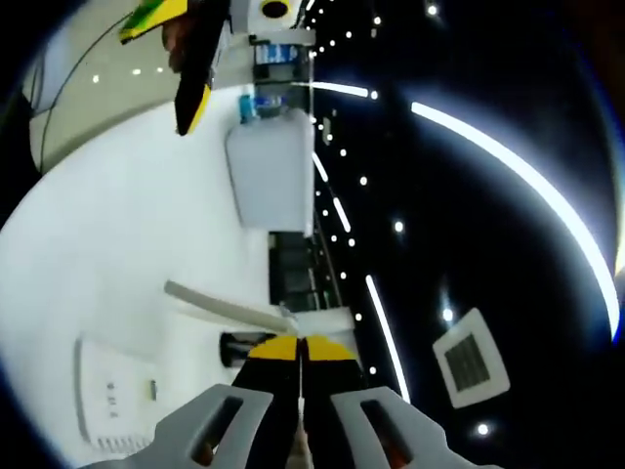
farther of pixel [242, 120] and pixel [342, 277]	pixel [342, 277]
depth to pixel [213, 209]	41 cm
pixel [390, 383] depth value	343 cm
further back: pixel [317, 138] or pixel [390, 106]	pixel [317, 138]
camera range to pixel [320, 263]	593 cm
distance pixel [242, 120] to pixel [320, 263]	536 cm
